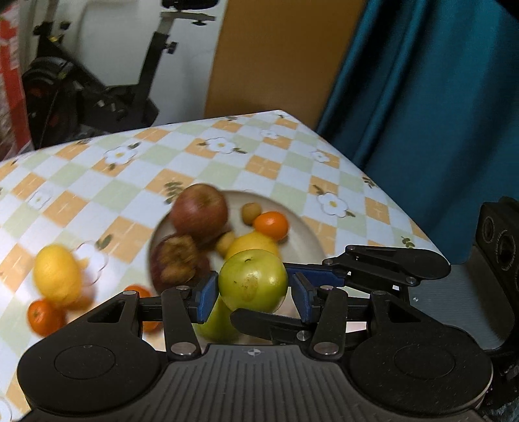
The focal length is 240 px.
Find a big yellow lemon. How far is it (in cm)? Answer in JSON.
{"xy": [253, 241], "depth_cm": 21.7}
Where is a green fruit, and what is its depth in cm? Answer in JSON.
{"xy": [253, 279], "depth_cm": 12.9}
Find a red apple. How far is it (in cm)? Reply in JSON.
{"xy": [199, 213], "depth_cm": 22.9}
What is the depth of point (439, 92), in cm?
32.3
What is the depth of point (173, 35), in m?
0.840
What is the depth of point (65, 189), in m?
0.271
